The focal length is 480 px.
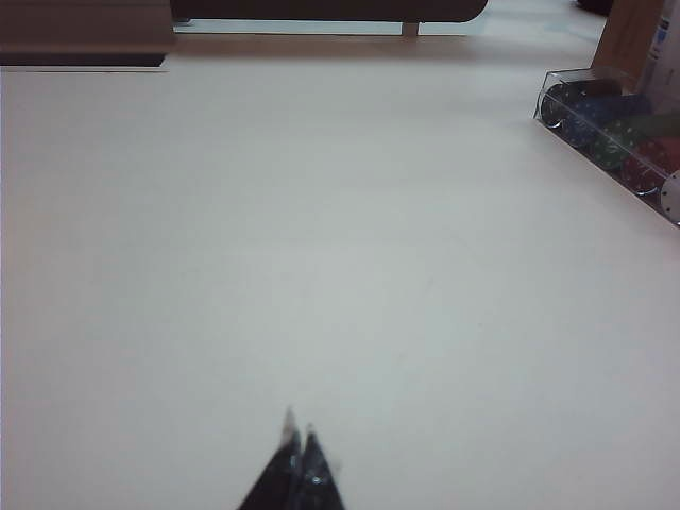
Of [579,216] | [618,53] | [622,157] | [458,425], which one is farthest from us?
[618,53]

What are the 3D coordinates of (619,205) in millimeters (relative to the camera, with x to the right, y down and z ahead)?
(209, -37, 372)

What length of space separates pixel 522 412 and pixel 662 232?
20.5 cm

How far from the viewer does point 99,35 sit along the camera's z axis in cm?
62.8

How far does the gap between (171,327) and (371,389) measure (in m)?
0.114

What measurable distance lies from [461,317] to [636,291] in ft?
0.377

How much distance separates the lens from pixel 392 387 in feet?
0.784

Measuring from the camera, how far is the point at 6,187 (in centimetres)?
36.7

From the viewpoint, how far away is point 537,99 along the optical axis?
53.2 centimetres

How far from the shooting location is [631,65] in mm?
544

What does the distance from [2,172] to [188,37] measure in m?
0.371

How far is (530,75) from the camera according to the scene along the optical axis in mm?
588

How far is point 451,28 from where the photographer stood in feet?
2.434

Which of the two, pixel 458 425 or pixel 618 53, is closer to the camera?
pixel 458 425

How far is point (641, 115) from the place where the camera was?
1.351 ft

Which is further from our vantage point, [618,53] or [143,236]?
[618,53]

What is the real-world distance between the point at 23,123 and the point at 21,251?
207mm

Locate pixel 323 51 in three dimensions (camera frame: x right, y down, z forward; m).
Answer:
(-0.030, -0.266, 0.639)

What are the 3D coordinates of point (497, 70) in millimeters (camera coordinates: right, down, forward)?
(187, -225, 598)

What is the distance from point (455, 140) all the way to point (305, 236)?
0.653ft

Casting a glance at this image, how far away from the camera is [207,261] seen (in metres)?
0.308

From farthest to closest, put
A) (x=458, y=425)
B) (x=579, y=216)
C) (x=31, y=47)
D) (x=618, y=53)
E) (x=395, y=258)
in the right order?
(x=31, y=47) → (x=618, y=53) → (x=579, y=216) → (x=395, y=258) → (x=458, y=425)
